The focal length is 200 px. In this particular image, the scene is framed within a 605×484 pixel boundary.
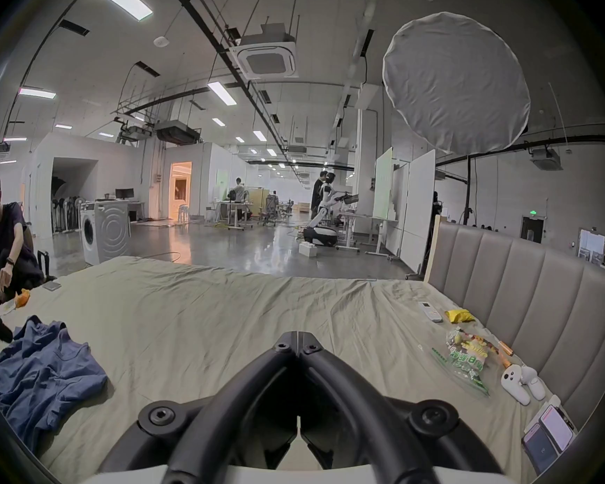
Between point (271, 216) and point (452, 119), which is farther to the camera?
point (271, 216)

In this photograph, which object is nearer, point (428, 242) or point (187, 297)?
point (187, 297)

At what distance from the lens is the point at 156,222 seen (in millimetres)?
5599

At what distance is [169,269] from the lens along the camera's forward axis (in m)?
0.863

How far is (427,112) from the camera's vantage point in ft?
2.668

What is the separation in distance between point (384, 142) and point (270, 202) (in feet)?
14.024

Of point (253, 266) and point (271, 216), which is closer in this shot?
point (253, 266)

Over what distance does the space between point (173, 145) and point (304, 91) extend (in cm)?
536.6

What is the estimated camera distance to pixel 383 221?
151.76 inches

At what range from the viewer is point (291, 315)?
61.5cm

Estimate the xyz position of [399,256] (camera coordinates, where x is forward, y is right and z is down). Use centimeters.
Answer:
(330.0, 174.7, 24.7)

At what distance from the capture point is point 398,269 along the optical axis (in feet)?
9.564

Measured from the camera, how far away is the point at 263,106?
5.844m

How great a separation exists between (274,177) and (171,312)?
7.383 m

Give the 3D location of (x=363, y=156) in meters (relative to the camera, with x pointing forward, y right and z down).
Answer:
(5.523, 1.867, -2.624)

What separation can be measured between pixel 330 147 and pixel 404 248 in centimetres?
568.6

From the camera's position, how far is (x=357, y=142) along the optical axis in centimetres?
564.9

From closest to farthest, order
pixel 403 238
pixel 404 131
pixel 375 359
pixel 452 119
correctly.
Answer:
pixel 375 359 → pixel 452 119 → pixel 403 238 → pixel 404 131

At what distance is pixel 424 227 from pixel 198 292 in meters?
2.707

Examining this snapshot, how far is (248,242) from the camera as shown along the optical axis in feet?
13.113

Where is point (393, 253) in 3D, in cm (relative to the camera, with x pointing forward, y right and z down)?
(357.2, 176.4, 20.5)

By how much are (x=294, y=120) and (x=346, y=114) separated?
2.129 m

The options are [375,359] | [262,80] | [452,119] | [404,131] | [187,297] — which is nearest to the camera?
[375,359]
